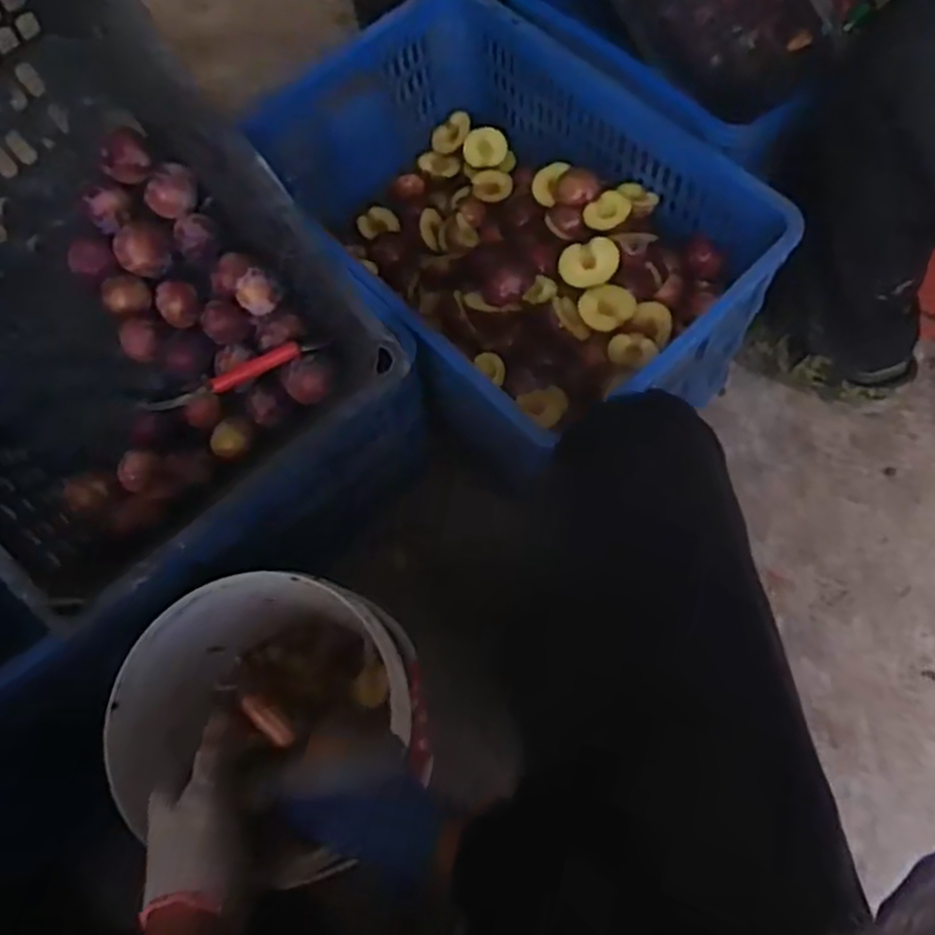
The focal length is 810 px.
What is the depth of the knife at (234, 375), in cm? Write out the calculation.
Edges: (152, 411), (314, 342)
True size across the view ≈ 17.7 cm
Apparent size = √((314 − 152)² + (411 − 342)²) = 176 px
Depth = focal length × true size / apparent size = 810 × 17.7 / 176 = 81.5 cm
